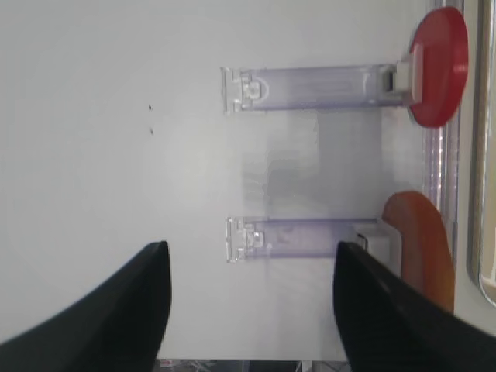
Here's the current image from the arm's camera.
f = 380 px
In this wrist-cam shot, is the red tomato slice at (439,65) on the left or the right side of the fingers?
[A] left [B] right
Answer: B
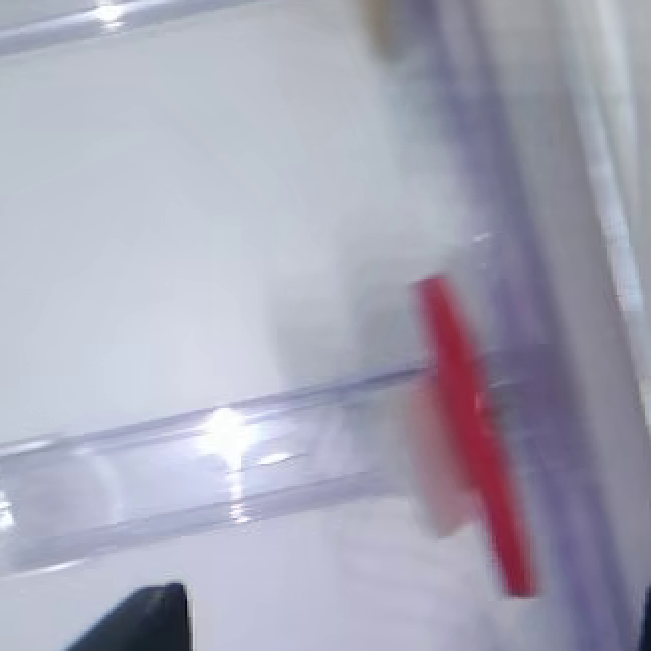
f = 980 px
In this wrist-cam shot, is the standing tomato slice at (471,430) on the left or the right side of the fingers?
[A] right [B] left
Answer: A
